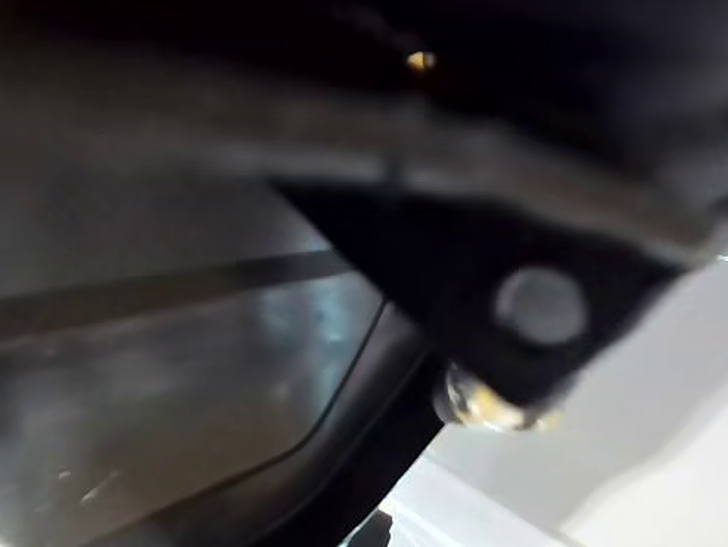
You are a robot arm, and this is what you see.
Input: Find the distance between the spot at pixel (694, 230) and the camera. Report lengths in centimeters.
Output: 7.3 centimeters
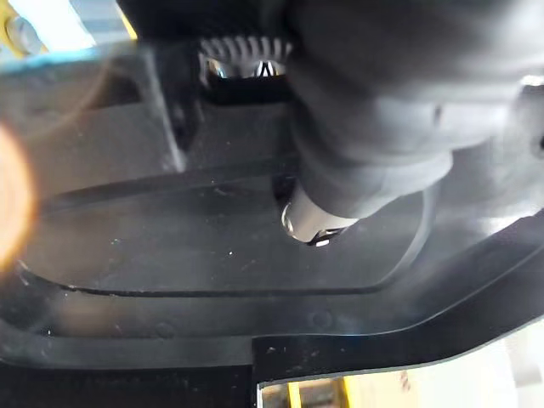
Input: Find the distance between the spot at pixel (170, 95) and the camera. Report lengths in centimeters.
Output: 9.0 centimeters
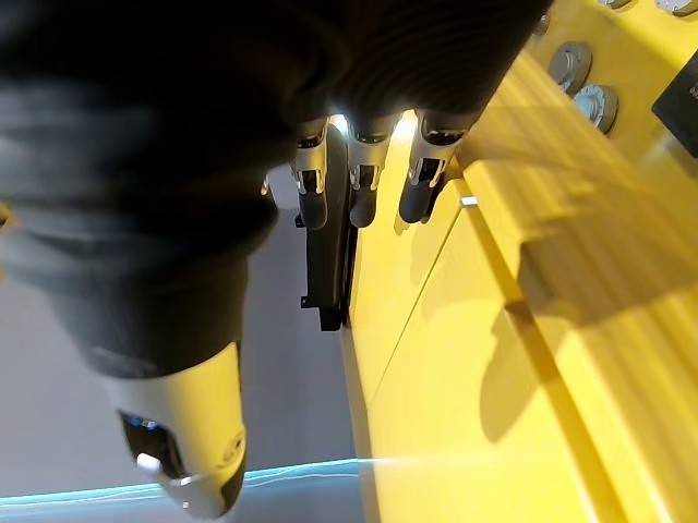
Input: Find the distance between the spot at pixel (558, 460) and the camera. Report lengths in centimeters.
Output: 10.5 centimeters
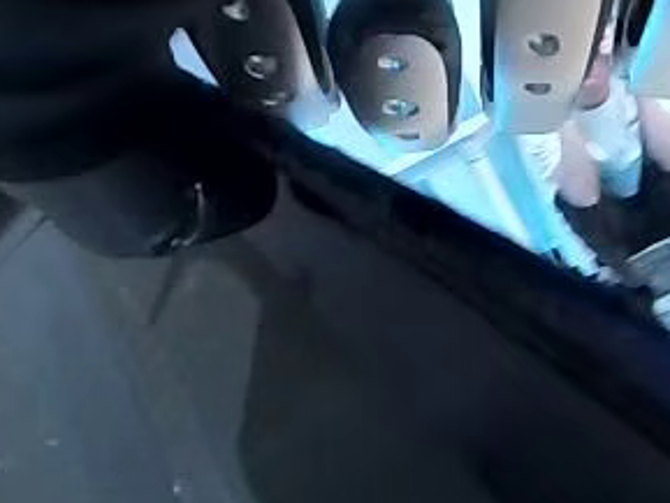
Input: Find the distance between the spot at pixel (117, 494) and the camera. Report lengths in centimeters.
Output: 10.5 centimeters
